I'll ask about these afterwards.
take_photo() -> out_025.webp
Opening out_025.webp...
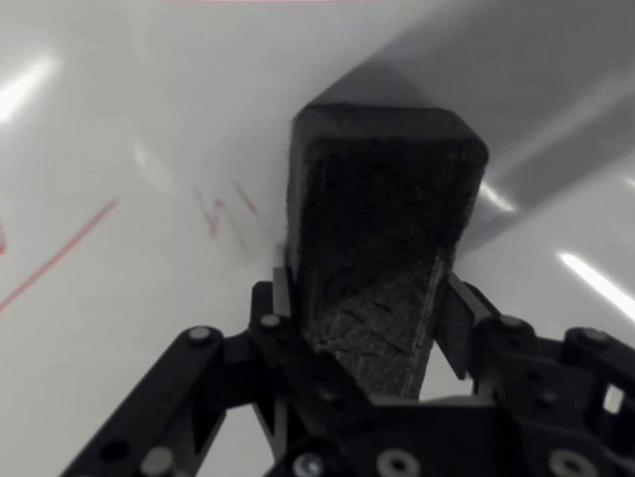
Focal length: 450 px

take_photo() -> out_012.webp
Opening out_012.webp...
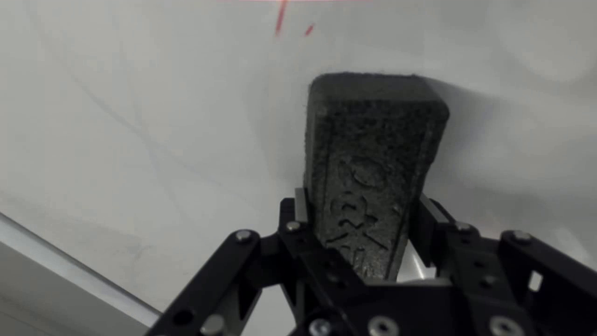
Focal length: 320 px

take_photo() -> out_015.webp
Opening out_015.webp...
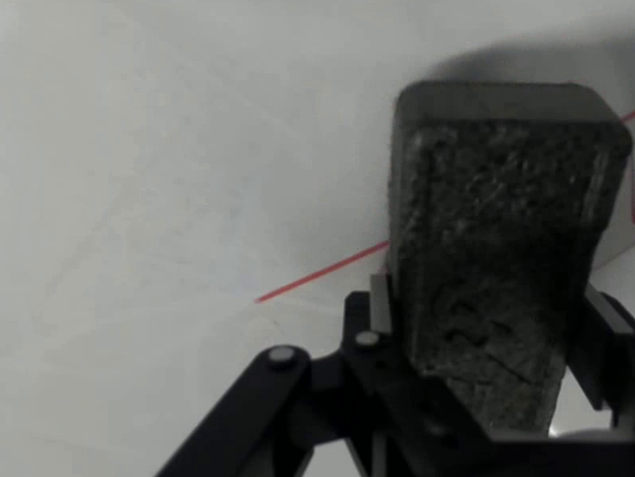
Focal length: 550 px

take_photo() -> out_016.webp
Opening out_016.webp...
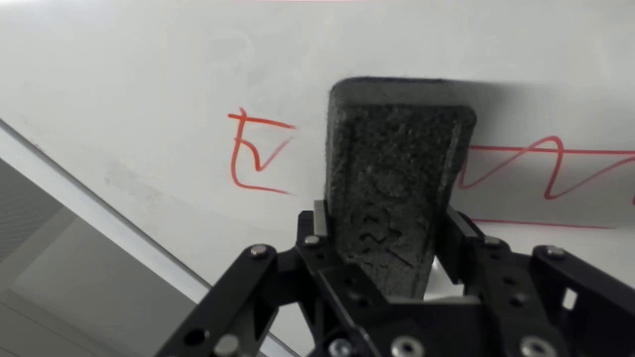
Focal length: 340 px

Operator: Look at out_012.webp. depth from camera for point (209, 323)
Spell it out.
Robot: Eighty-seven millimetres.
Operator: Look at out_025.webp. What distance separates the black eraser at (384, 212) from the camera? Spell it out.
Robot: One hundred sixty-five millimetres.
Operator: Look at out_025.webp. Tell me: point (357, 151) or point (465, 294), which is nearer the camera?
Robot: Point (357, 151).
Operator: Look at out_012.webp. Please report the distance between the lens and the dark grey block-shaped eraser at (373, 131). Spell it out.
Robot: One hundred twenty-one millimetres.
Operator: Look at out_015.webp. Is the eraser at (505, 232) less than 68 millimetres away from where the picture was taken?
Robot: No.
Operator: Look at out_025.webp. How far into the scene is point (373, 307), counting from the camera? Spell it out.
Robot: One hundred eighty-three millimetres.
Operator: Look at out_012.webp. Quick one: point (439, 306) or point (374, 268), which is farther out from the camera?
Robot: Point (374, 268).
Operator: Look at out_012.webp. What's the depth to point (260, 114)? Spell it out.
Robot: One hundred sixty-five millimetres.
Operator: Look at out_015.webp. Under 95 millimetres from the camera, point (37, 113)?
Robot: No.
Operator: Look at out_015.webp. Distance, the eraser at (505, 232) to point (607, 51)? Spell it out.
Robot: Eighty millimetres.
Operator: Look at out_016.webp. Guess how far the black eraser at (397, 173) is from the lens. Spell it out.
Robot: One hundred thirty-three millimetres.
